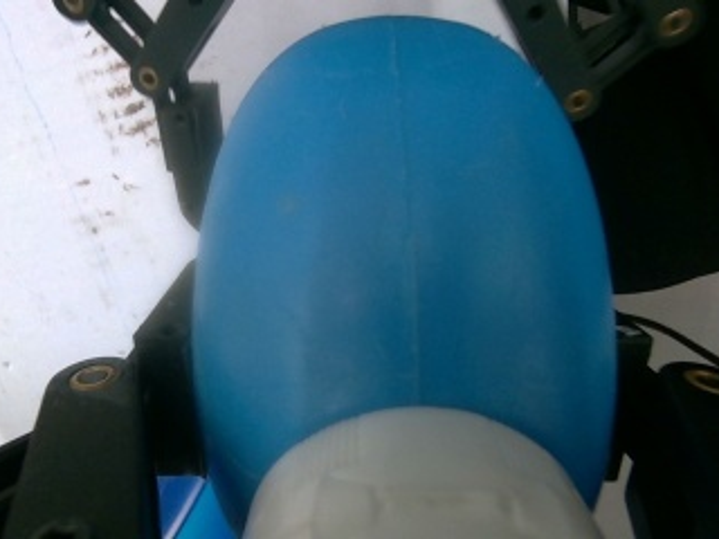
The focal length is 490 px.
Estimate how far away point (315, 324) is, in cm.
6.6
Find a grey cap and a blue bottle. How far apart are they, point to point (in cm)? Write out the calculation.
Grey cap: pixel (423, 477), depth: about 5.2 cm
Blue bottle: pixel (401, 259), depth: about 6.5 cm
Offset in the image plane: about 2.4 cm
Depth offset = 6.5 - 5.2 = 1.3 cm
Total distance = sqrt(offset in the image plane^2 + depth offset^2) = sqrt(2.4^2 + 1.3^2) = 2.7 cm
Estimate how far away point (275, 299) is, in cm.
6.8
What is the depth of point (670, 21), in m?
0.093
